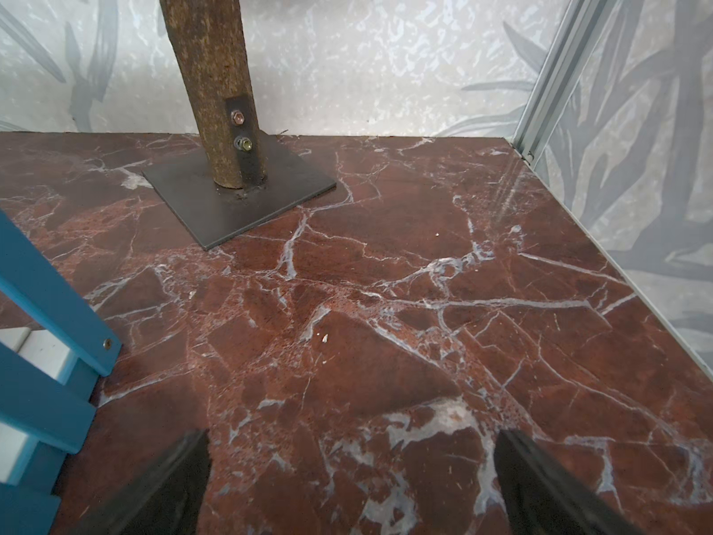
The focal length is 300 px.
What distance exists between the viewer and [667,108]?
284 millimetres

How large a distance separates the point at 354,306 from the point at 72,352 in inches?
6.38

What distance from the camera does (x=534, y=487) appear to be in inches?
3.05

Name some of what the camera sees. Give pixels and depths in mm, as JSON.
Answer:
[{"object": "metal plate", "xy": [248, 199], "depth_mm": 285}]

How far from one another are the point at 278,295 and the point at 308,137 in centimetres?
23.4

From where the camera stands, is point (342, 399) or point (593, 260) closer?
point (342, 399)

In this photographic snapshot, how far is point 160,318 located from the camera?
20.1cm

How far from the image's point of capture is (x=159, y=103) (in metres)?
0.38

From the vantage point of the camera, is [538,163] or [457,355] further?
[538,163]

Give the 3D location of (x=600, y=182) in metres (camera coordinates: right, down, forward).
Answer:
(0.279, -0.090, 0.349)

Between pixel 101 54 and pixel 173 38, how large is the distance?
0.721 ft

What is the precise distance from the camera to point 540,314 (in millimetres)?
223

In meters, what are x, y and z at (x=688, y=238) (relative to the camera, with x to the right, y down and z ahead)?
(0.291, -0.023, 0.268)

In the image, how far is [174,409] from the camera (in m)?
0.16

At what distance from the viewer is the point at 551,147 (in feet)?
1.38

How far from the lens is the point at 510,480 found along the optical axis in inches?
3.48

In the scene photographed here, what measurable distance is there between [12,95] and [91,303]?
0.35 m

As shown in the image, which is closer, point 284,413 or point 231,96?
point 284,413
